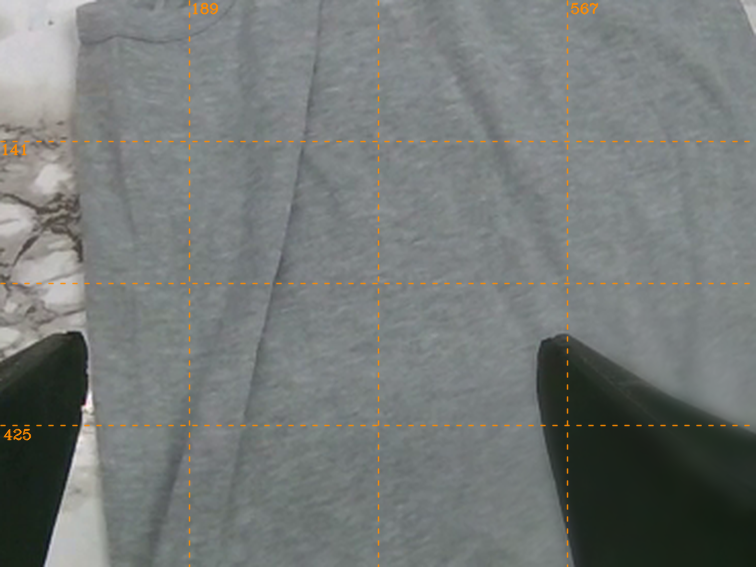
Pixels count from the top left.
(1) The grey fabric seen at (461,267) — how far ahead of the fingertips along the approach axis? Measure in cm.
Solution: 15.3
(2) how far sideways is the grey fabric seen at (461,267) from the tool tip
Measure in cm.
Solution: 6.1 right
